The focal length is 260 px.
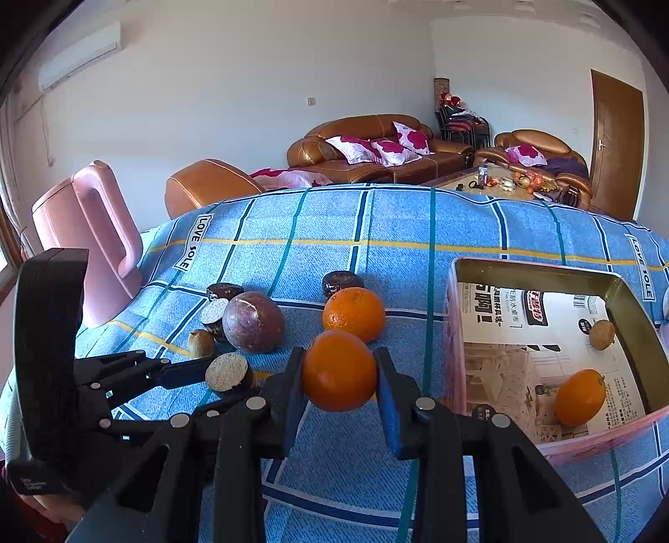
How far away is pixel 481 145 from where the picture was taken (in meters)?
2.821

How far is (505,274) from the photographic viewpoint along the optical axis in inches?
7.27

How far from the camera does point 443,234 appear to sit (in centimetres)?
24.4

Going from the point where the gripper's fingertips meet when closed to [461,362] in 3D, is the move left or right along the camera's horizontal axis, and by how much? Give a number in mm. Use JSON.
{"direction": "right", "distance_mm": 62}

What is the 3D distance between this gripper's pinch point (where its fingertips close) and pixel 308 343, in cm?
7.7

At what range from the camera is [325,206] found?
293 millimetres

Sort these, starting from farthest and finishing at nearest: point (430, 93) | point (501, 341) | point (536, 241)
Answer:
point (430, 93) → point (536, 241) → point (501, 341)

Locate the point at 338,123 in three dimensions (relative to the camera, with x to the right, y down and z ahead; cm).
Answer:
(1.2, -165.9, 222.3)

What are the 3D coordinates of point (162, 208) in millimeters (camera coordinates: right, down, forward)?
(-1478, -672, 1731)

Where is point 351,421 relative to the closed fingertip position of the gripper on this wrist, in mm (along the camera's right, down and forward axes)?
(7, 46, 15)

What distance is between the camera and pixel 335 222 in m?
0.281

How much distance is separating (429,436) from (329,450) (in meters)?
0.093

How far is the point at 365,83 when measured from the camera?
7.652 ft

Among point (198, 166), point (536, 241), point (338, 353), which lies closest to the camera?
point (338, 353)

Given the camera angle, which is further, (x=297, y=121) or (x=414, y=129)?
(x=414, y=129)

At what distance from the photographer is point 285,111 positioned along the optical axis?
2.018 meters

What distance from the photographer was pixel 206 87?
4.790ft

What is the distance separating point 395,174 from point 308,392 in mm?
2138

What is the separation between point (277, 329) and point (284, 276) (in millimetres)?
91

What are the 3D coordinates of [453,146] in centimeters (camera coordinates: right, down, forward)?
(144.5, -176.0, 262.6)

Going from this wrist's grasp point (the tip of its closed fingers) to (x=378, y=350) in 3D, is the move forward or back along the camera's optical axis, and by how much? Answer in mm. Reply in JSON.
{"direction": "back", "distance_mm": 19}

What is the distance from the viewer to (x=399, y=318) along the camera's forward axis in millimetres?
209

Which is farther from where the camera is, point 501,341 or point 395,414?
point 501,341

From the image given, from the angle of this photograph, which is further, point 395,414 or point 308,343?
point 308,343

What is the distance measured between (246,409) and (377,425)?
3.87 inches

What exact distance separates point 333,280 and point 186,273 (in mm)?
215

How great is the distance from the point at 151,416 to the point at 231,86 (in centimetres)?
248.1
